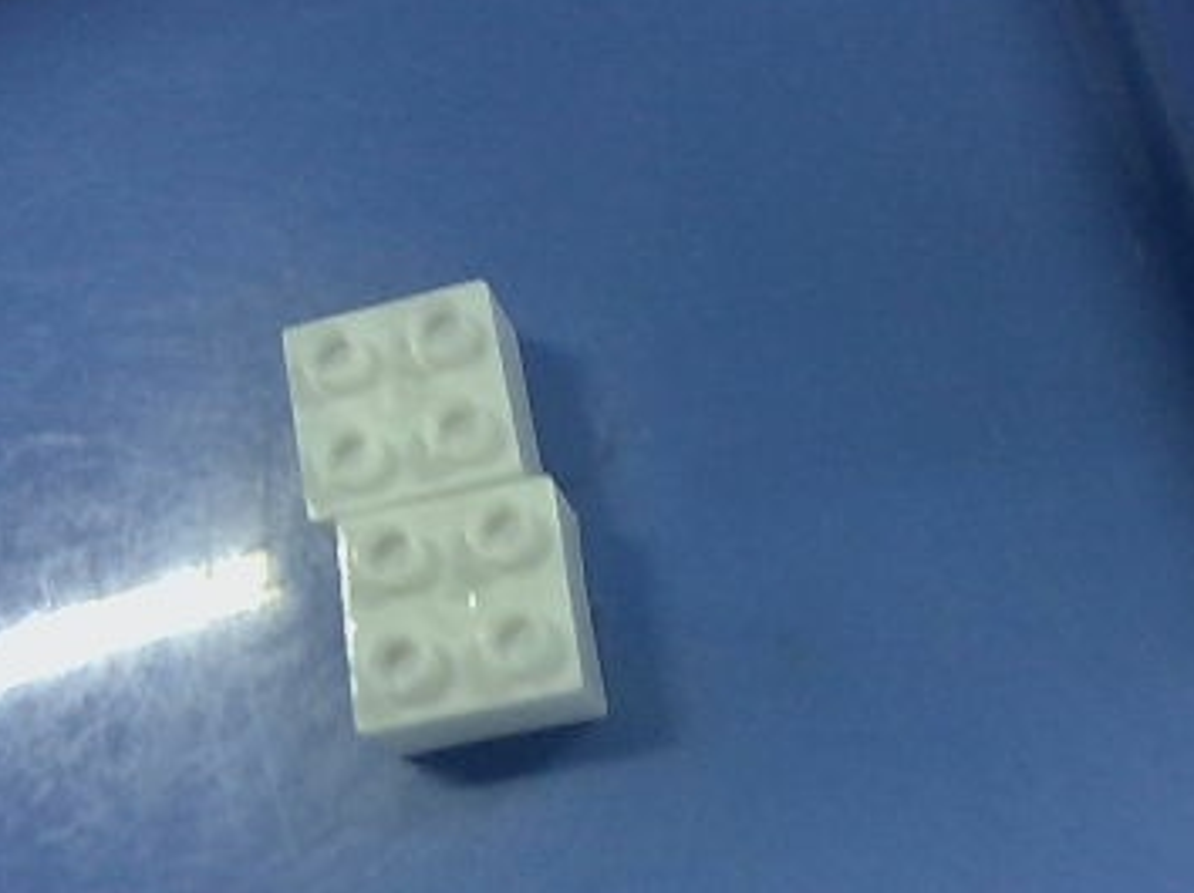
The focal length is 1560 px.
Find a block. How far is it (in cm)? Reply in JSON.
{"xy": [470, 628], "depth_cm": 21.7}
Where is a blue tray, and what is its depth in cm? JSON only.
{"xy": [1128, 638], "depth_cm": 22.8}
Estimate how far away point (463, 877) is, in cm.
22.4
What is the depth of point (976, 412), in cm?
24.3
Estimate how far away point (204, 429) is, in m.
0.25
